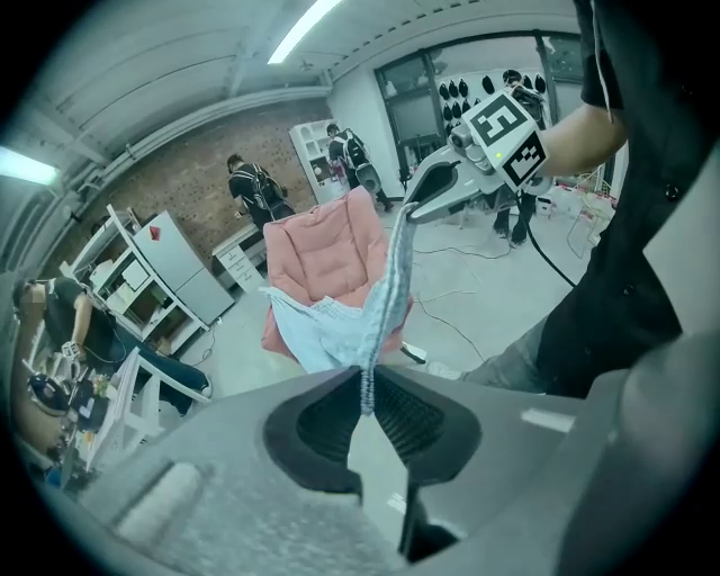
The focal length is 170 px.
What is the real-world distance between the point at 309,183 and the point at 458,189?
10.997 ft

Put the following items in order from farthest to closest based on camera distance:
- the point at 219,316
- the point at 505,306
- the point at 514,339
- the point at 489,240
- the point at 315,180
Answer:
the point at 315,180 → the point at 219,316 → the point at 489,240 → the point at 505,306 → the point at 514,339

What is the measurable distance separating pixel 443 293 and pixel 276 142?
3.303 meters

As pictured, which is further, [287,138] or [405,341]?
[287,138]

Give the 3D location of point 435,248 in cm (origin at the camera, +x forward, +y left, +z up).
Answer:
(169.4, -76.8, 37.0)

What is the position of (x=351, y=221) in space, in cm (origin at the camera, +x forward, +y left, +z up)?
(89.4, 6.2, 33.8)

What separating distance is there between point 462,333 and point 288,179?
3.266m

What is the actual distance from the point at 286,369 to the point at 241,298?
1.550 metres

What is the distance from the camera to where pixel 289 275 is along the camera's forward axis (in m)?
0.865

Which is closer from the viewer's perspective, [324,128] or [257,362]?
[257,362]

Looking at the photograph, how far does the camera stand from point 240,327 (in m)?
1.607

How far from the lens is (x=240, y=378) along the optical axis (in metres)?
1.118

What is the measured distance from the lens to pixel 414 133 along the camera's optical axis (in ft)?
7.489

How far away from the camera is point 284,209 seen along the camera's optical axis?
1.817 m

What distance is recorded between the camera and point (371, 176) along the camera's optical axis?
247.1 centimetres

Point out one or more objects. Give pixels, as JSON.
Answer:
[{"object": "shirt", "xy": [339, 327]}]

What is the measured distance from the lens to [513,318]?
893 millimetres

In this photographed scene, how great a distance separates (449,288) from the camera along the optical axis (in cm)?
124.7
